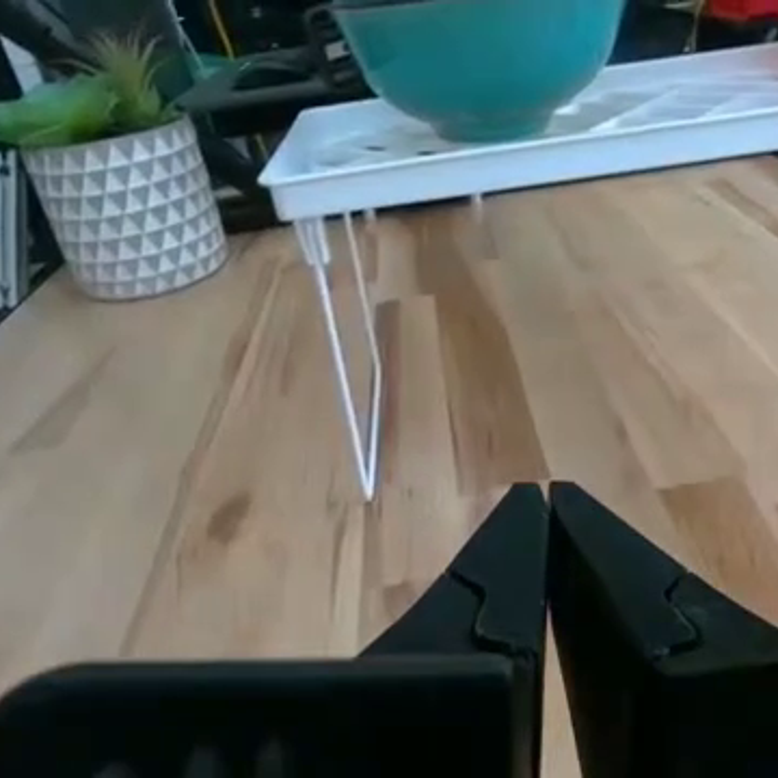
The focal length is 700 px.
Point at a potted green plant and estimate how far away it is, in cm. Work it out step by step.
Location: (104, 139)
Edge pixels: (48, 217), (194, 132)
Size in the image = √((194 − 48)² + (217 − 132)²) = 169 px
Real size ≈ 13.3 cm
Distance from the camera = focal length × real size ÷ size in the image = 700 × 13.3 ÷ 169 = 55.1 cm
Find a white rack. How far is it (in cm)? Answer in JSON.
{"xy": [666, 94], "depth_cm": 32.3}
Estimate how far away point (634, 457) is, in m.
0.34
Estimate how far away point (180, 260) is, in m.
0.58
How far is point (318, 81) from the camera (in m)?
1.13
